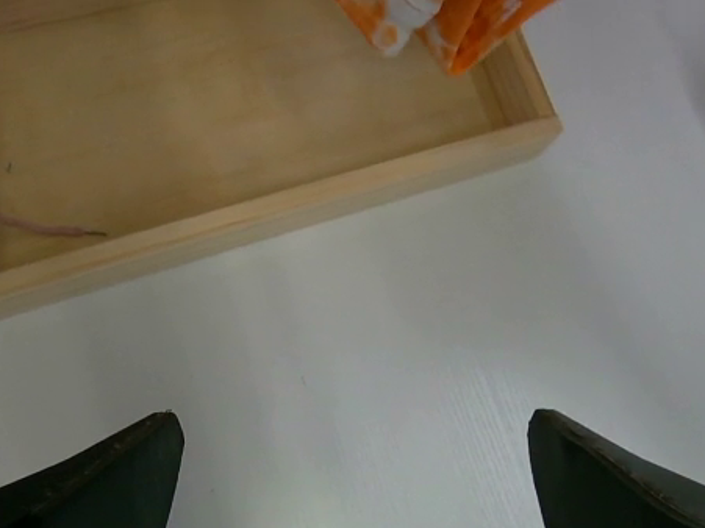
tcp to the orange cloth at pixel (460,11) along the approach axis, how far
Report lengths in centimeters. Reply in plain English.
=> The along-axis distance from the fingertips to the orange cloth at pixel (460,11) works out to 25 centimeters.
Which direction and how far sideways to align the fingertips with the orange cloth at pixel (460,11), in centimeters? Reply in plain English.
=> The arm's lateral step to align the jaws with the orange cloth at pixel (460,11) is 5 centimeters right.
